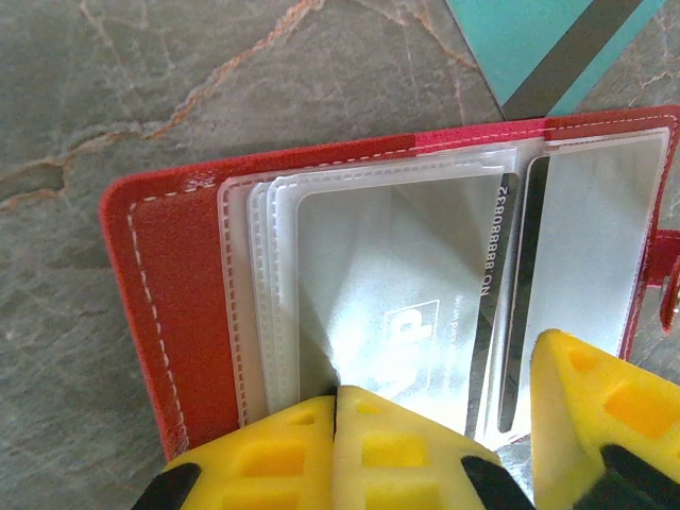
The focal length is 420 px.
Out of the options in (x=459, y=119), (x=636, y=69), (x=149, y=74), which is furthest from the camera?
(x=636, y=69)

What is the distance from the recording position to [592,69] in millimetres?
109

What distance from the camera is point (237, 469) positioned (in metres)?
0.064

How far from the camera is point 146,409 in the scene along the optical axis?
8.0 centimetres

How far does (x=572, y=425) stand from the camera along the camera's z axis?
8.0 centimetres

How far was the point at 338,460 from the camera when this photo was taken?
2.45 inches

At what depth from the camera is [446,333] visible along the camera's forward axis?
10.4 cm

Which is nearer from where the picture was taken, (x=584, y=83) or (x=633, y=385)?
(x=633, y=385)

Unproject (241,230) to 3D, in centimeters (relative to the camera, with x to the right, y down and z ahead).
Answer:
(-1.6, -0.5, 7.4)

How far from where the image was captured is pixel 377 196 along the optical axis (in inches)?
3.24

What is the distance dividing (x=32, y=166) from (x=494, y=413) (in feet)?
0.419

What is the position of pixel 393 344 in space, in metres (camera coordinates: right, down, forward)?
(0.014, 0.021, 0.097)

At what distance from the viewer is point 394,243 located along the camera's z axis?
88 millimetres

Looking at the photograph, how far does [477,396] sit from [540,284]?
0.036m

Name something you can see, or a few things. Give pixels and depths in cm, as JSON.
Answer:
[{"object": "silvery card", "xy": [404, 319], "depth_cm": 9.6}]

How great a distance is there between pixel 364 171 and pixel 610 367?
66 mm

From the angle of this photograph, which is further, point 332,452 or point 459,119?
point 459,119

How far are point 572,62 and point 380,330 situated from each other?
8.3 cm
